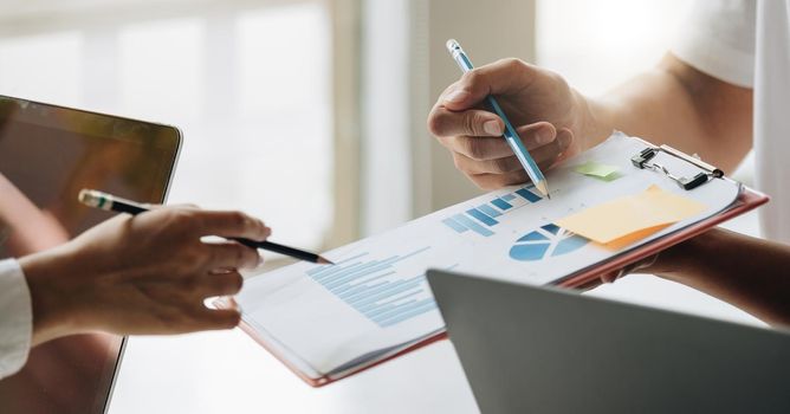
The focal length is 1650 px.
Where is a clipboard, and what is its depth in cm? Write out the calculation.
Location: (587, 273)
Edge pixels: (293, 373), (748, 188)
Size in the image = √((748 − 293)² + (373 − 188)²) = 491 px
Physical size ≈ 27.3 cm
Depth = focal length × physical size / size in the image = 1650 × 27.3 / 491 = 91.7 cm
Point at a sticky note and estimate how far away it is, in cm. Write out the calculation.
Location: (632, 217)
Edge pixels: (557, 225), (703, 204)
Size in the image = √((703 − 557)² + (225 − 204)²) = 148 px
Physical size ≈ 8.5 cm
Depth = focal length × physical size / size in the image = 1650 × 8.5 / 148 = 94.8 cm
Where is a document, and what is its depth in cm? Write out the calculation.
Location: (466, 244)
Edge pixels: (253, 332), (732, 183)
Size in the image = √((732 − 253)² + (332 − 183)²) = 502 px
Physical size ≈ 28.9 cm
Depth = focal length × physical size / size in the image = 1650 × 28.9 / 502 = 95.0 cm
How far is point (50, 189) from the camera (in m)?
0.942
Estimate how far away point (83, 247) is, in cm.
83.6
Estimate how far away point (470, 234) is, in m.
0.989
